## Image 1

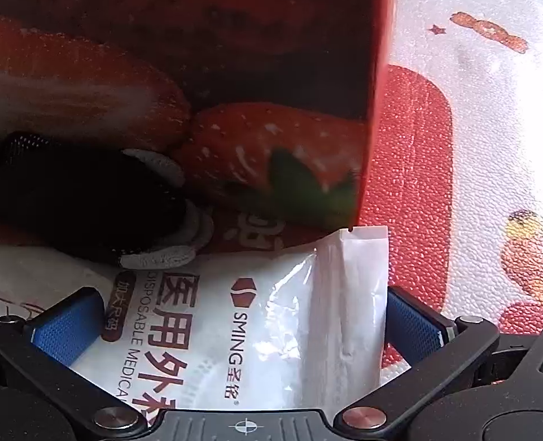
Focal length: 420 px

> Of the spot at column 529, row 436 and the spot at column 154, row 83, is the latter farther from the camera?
yes
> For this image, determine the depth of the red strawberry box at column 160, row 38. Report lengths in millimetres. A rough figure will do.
117 mm
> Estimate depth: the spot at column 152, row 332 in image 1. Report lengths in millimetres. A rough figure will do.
146 mm
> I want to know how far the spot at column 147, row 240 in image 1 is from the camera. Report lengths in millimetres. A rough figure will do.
165 mm
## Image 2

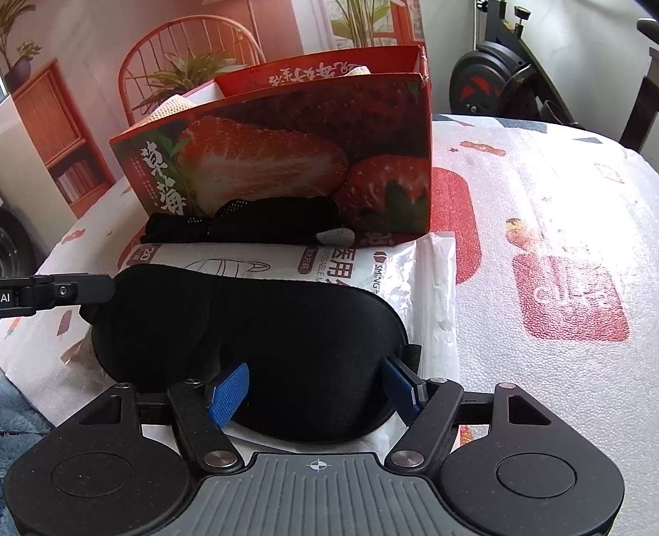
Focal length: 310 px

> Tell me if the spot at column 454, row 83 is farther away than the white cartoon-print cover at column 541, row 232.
yes
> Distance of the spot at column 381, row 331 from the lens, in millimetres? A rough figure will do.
165 mm
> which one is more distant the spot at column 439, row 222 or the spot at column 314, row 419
the spot at column 439, row 222
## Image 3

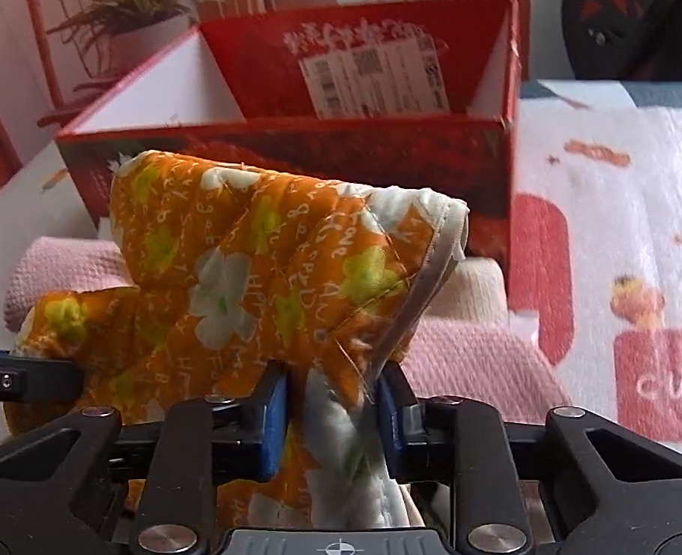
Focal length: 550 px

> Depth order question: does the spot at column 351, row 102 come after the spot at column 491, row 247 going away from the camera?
yes
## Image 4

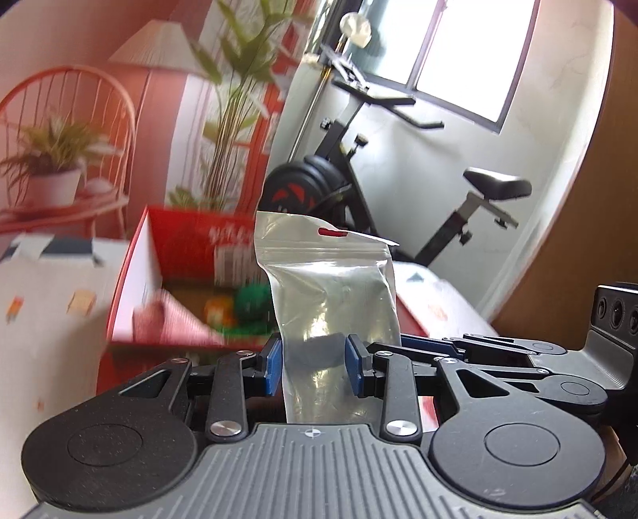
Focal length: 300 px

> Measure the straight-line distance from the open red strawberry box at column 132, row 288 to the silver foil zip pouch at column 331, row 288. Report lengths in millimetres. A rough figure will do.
207 mm
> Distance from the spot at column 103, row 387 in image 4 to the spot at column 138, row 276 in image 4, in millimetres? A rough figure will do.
135 mm
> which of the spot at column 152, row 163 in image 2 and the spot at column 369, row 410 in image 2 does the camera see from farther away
the spot at column 152, row 163 in image 2
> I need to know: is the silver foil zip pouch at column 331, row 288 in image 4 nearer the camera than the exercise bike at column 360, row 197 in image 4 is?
yes
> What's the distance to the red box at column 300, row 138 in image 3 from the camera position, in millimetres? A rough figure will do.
303 mm
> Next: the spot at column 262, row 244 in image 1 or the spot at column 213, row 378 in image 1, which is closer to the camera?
the spot at column 213, row 378 in image 1
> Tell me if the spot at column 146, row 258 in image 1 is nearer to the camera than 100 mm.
no
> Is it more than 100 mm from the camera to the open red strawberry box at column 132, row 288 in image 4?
yes
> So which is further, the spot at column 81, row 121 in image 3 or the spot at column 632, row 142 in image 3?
the spot at column 632, row 142 in image 3
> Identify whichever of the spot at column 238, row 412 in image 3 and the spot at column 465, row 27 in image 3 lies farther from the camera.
the spot at column 465, row 27 in image 3
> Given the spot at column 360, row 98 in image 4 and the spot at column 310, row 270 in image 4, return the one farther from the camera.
the spot at column 360, row 98 in image 4
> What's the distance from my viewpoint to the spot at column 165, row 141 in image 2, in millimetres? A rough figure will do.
248 mm
